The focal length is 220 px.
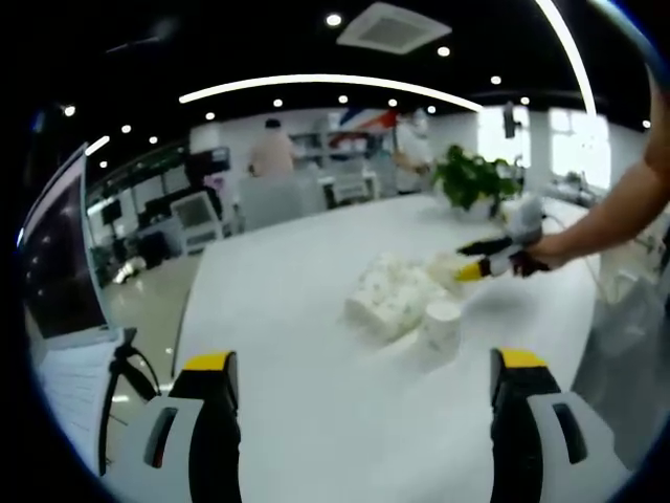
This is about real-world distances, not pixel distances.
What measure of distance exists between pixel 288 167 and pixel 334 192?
0.829 meters

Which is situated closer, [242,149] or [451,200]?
[451,200]

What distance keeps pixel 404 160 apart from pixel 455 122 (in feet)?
17.592

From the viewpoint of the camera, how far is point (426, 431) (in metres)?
0.194

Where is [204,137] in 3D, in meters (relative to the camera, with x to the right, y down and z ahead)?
(-3.392, -2.661, 3.529)

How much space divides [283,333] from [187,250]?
6.846ft

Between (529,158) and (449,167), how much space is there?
16.784 ft

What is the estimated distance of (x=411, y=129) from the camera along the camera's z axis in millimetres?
1607

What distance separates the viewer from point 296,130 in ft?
14.775

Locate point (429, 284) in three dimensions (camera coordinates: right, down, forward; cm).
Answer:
(12.5, 4.6, 37.4)

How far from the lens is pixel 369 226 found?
89.0 cm

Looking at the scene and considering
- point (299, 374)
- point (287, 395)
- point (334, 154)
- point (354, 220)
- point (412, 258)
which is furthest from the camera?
point (334, 154)

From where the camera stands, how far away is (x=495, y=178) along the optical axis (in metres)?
0.703

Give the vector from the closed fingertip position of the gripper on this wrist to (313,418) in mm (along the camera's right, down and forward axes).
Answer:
(-53, 151, 100)

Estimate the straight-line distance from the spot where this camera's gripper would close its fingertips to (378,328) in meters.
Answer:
0.224

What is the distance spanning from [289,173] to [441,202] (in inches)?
33.87

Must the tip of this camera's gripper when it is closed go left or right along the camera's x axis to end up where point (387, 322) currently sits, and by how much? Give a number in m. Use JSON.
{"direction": "right", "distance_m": 0.047}

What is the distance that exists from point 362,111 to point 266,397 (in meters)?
6.362

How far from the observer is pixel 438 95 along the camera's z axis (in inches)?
155.06

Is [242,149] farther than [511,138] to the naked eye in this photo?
Yes

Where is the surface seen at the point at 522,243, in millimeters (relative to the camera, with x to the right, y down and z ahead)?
(279, -25, 303)

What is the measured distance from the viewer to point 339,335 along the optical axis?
1.189 feet

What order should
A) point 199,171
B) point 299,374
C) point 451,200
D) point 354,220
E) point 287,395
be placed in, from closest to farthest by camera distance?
1. point 287,395
2. point 299,374
3. point 451,200
4. point 354,220
5. point 199,171

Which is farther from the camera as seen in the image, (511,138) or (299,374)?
(511,138)

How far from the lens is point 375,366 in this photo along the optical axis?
0.980 feet

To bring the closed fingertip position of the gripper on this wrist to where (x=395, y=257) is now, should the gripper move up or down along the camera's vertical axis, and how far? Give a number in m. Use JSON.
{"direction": "up", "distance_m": 0.053}

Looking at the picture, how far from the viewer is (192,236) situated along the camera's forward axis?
67.10 inches
